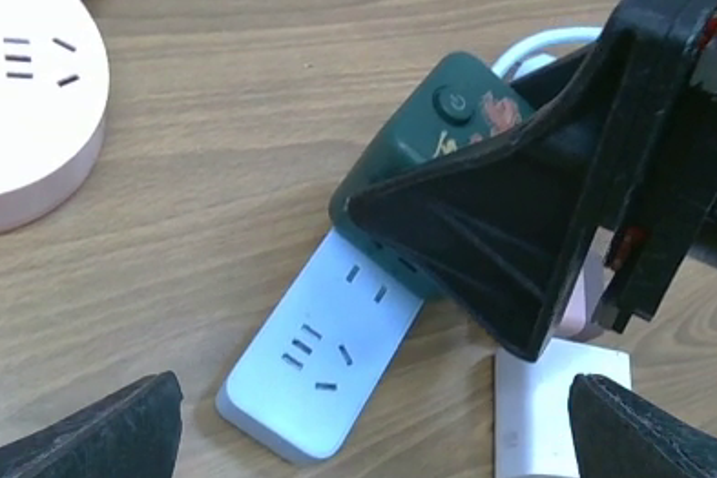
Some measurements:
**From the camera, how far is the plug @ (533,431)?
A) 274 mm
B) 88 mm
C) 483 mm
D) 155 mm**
A

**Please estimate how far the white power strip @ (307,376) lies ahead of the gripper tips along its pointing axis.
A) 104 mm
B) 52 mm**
B

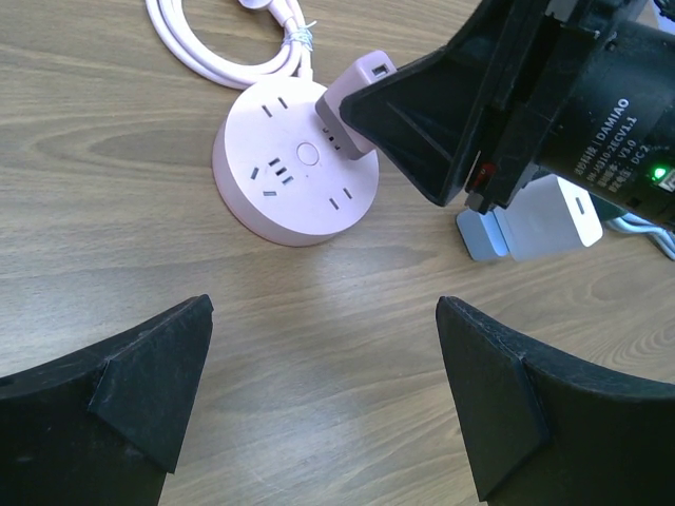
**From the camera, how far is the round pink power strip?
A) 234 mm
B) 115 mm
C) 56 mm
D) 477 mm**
A

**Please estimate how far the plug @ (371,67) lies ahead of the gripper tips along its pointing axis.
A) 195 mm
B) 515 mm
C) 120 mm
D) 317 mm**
C

